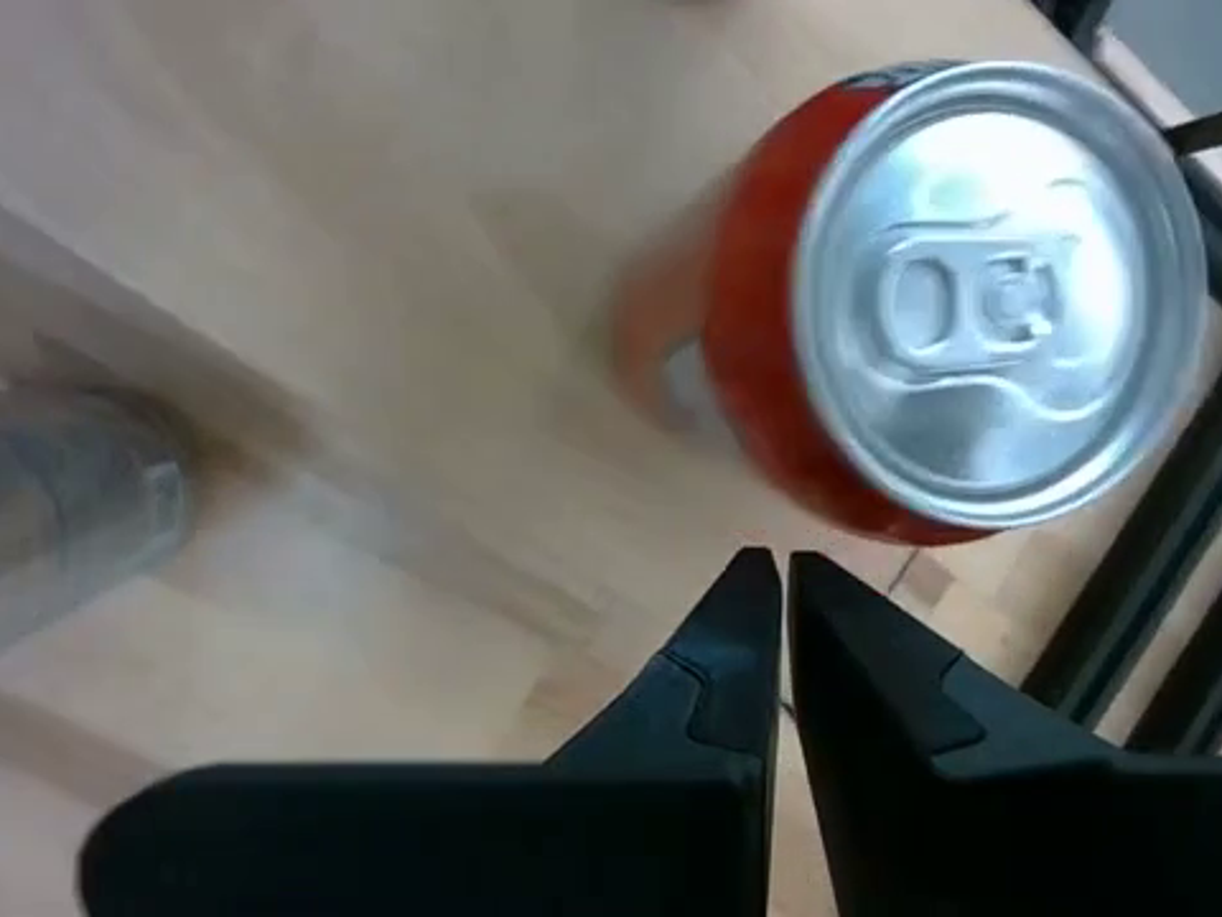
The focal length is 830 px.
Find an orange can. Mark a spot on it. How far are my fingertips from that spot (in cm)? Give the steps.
Where the fingertips would meet: pixel (798, 592), depth: about 10.9 cm
Orange can: pixel (910, 317), depth: about 9.6 cm
Ahead = object depth - fingertip depth = 9.6 - 10.9 = -1.3 cm
Right of the fingertips: about 1.2 cm
Down from the fingertips: about -3.4 cm
Total distance = sqrt(ahead^2 + right^2 + down^2) = sqrt((-1.3)^2 + 1.2^2 + (-3.4)^2) = 3.8 cm
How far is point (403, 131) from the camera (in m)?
0.190
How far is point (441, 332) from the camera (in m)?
0.197
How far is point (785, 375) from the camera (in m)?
0.095
